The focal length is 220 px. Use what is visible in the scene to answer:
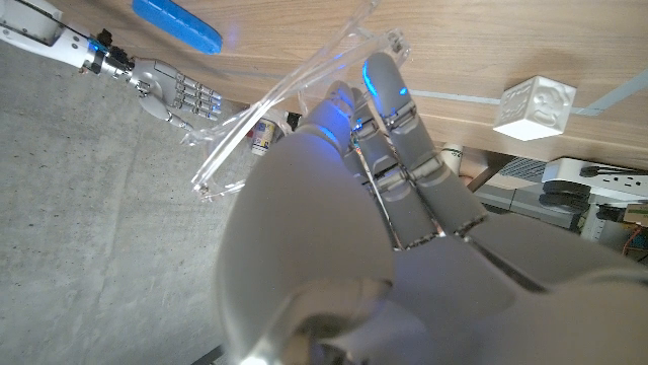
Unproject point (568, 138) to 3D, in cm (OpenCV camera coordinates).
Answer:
(44.1, -9.2, 40.7)

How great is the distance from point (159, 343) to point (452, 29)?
68.84 inches

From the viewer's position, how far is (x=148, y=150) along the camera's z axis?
0.96m

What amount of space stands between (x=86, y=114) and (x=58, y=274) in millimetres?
538

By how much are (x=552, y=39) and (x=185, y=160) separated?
1.29m

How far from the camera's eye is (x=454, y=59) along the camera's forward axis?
0.985ft

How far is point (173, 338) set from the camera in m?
1.34

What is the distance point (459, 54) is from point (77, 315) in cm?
143.9

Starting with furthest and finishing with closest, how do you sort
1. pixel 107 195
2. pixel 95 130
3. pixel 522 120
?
1. pixel 107 195
2. pixel 95 130
3. pixel 522 120

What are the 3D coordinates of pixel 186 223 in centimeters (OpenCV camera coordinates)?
(-75.1, 14.9, 121.9)

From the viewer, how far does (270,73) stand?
542 mm

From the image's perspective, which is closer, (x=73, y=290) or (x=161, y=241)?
(x=73, y=290)

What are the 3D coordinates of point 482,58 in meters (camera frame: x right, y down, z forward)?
(0.199, -0.157, 0.283)

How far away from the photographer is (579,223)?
163.7cm

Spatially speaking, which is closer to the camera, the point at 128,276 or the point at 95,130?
the point at 95,130

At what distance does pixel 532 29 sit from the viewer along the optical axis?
226 millimetres

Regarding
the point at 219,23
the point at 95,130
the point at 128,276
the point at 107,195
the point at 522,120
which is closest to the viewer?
the point at 522,120

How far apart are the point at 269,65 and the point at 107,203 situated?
0.88 m

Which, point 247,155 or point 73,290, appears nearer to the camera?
point 73,290

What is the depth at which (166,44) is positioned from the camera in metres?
0.57

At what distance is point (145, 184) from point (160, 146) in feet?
0.54

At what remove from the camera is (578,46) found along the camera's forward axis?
0.747 feet

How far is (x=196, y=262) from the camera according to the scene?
1.34m
